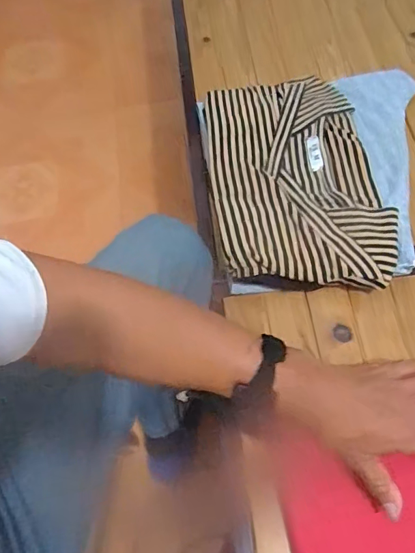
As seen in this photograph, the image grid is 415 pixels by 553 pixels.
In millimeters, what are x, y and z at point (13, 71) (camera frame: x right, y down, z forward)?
(-614, -651, 1394)

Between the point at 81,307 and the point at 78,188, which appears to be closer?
the point at 81,307

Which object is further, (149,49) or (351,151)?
(149,49)

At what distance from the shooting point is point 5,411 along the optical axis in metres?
0.450

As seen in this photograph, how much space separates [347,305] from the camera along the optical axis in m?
0.525

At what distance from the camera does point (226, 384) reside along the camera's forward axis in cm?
35.7

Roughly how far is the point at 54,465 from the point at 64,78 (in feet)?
4.184

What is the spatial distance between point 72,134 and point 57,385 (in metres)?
0.968

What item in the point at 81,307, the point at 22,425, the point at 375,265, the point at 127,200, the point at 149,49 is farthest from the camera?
the point at 149,49

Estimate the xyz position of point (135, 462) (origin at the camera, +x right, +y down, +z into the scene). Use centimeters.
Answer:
(-14.0, 36.1, 85.3)

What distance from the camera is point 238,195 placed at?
555 millimetres

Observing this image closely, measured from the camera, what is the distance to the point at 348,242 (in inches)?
20.21

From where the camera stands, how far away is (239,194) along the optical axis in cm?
55.6

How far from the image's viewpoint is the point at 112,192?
1.155m

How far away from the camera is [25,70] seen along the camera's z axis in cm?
139.9

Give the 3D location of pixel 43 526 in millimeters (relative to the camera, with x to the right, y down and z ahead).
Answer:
(-157, 239, 419)

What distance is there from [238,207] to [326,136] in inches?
6.35

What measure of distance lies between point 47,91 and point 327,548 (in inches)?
55.14

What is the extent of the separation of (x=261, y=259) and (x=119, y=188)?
0.747m

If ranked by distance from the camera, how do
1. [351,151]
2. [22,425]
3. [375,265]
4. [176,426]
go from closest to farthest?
[22,425] → [375,265] → [351,151] → [176,426]

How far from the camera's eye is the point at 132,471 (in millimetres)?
848

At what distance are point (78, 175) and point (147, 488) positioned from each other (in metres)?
0.811

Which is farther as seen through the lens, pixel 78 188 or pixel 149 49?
pixel 149 49
